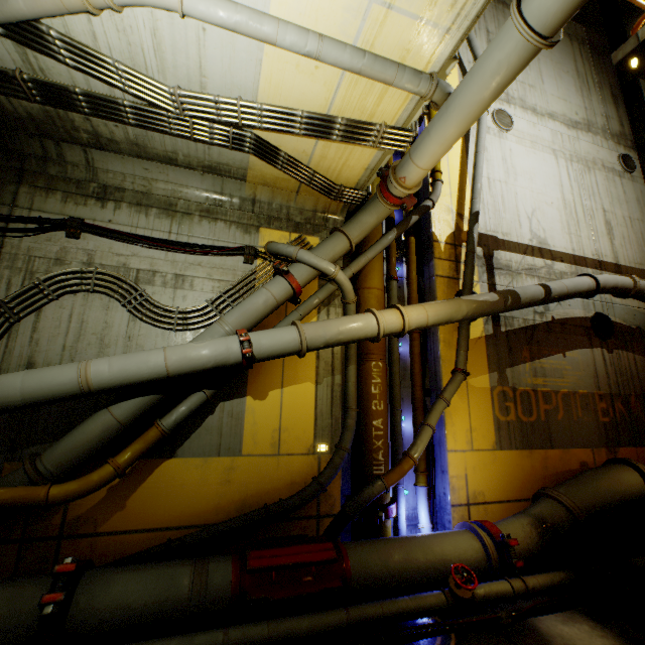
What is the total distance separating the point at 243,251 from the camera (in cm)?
646

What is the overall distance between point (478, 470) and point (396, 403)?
2.37 meters

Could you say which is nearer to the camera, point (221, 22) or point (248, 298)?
point (221, 22)

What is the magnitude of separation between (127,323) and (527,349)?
9071mm

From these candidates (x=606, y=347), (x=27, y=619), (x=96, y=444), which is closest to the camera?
(x=27, y=619)

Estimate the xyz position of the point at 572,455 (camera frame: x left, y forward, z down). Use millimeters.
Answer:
(-6161, 7934, 3260)

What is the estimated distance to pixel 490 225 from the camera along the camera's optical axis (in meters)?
8.88

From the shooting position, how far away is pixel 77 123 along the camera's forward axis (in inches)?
204

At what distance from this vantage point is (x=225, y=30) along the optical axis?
384cm

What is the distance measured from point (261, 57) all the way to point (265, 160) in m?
1.69

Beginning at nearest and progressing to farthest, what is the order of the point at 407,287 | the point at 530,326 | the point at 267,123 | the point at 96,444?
the point at 96,444
the point at 267,123
the point at 407,287
the point at 530,326

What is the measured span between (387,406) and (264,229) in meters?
4.51

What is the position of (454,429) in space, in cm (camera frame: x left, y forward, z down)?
(-289, 708, 236)

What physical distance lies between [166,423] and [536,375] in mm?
8433

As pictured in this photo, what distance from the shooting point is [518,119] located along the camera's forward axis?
10.4 m

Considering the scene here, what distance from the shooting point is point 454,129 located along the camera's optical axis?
445 cm

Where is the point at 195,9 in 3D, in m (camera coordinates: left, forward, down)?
(1.35, 3.40, -3.30)

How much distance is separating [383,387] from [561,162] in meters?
10.1

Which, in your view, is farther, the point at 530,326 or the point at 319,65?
the point at 530,326

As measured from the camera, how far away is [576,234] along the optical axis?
995cm

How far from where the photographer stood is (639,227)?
11.1m

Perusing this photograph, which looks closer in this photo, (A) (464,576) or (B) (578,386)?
(A) (464,576)

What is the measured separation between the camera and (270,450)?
19.2ft
